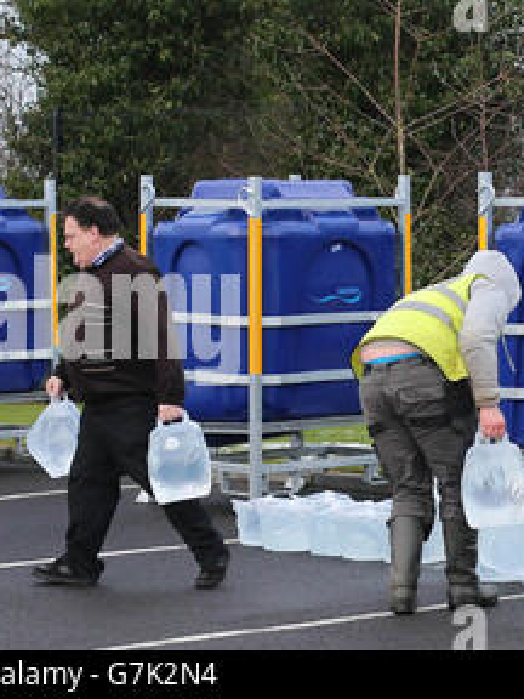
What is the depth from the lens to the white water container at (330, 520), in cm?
1064.8
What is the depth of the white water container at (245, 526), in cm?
1104.7
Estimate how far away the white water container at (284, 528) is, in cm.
1083.6
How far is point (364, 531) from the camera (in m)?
10.516
